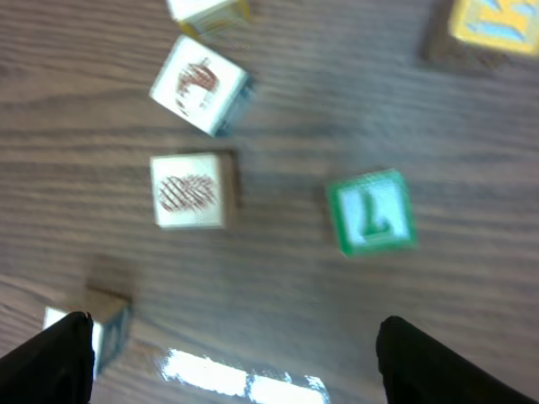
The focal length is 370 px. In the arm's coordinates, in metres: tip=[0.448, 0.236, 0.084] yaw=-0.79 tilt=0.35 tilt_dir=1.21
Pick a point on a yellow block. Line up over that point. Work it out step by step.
Yellow block: at (508, 26)
Spot straight below the gripper: (273, 250)
Gap right in the image ≈ 0.084 m
Gap up in the image ≈ 0.092 m
Image right, in the arm's axes = (cos(yaw), sin(yaw)) = (cos(-0.79), sin(-0.79)) = (0.704, -0.710)
Image up, in the arm's axes = (-sin(yaw), cos(yaw)) = (0.710, 0.704)
Move = gap right × image right + gap up × image up = 0.084 × (0.704, -0.710) + 0.092 × (0.710, 0.704) = (0.124, 0.005) m
New position = tip + move = (0.448, 0.236) + (0.124, 0.005) = (0.572, 0.241) m
Distance to move = √(0.124² + 0.005²) = 0.124 m
Lined up before moving (within 0.02 m)? 0.124 ≥ 0.02, so no
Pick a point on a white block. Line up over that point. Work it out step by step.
White block: at (193, 184)
Spot straight below the gripper: (273, 250)
Gap right in the image ≈ -0.032 m
Gap up in the image ≈ 0.035 m
Image right, in the arm's axes = (cos(yaw), sin(yaw)) = (cos(-0.79), sin(-0.79)) = (0.704, -0.710)
Image up, in the arm's axes = (-sin(yaw), cos(yaw)) = (0.710, 0.704)
Move = gap right × image right + gap up × image up = -0.032 × (0.704, -0.710) + 0.035 × (0.710, 0.704) = (0.002, 0.047) m
New position = tip + move = (0.448, 0.236) + (0.002, 0.047) = (0.450, 0.283) m
Distance to move = √(0.002² + 0.047²) = 0.047 m
Lined up before moving (within 0.02 m)? 0.047 ≥ 0.02, so no
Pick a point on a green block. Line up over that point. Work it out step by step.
Green block: at (370, 207)
Spot straight below the gripper: (273, 250)
Gap right in the image ≈ 0.039 m
Gap up in the image ≈ 0.027 m
Image right, in the arm's axes = (cos(yaw), sin(yaw)) = (cos(-0.79), sin(-0.79)) = (0.704, -0.710)
Image up, in the arm's axes = (-sin(yaw), cos(yaw)) = (0.710, 0.704)
Move = gap right × image right + gap up × image up = 0.039 × (0.704, -0.710) + 0.027 × (0.710, 0.704) = (0.047, -0.009) m
New position = tip + move = (0.448, 0.236) + (0.047, -0.009) = (0.495, 0.227) m
Distance to move = √(0.047² + (-0.009)²) = 0.048 m
Lined up before moving (within 0.02 m)? 0.048 ≥ 0.02, so no
